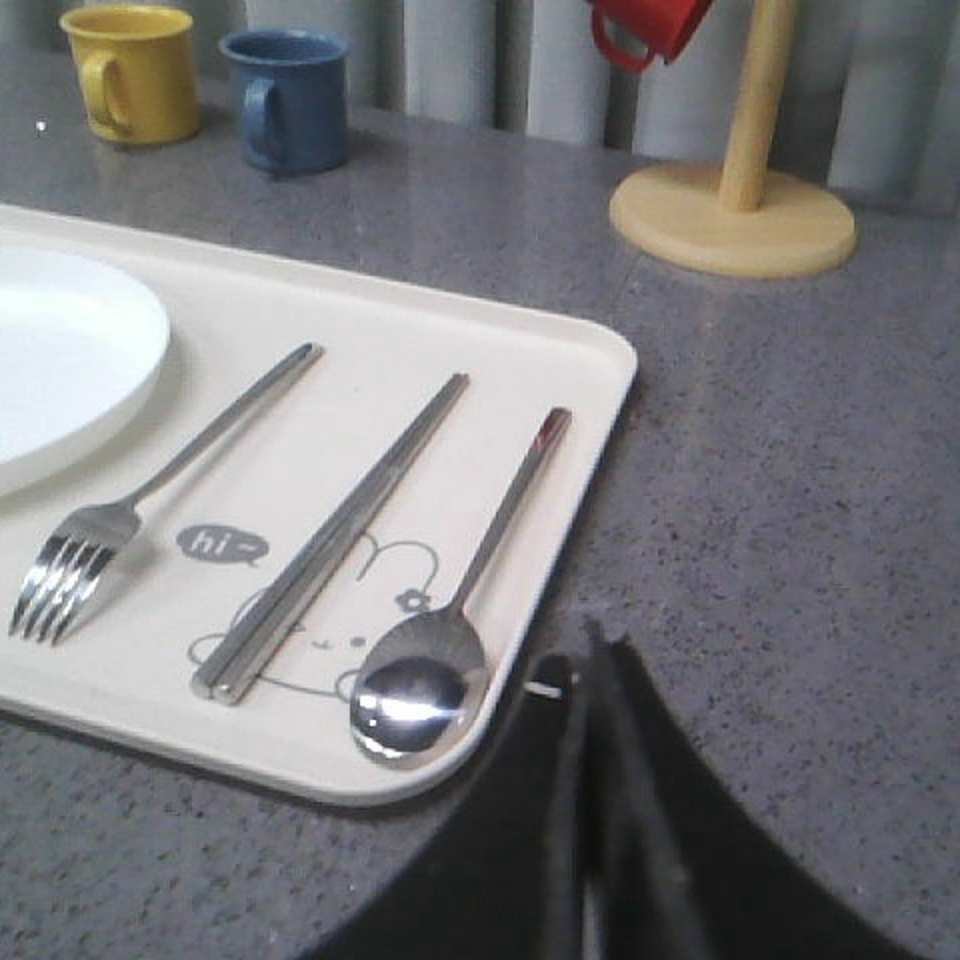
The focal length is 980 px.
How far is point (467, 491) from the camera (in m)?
0.372
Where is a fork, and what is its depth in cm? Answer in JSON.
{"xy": [83, 545], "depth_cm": 31.1}
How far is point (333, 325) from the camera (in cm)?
46.2
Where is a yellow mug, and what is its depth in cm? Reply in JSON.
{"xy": [131, 49], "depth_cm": 59.3}
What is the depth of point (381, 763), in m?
0.270
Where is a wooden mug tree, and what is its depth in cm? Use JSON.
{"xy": [741, 219], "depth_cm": 58.3}
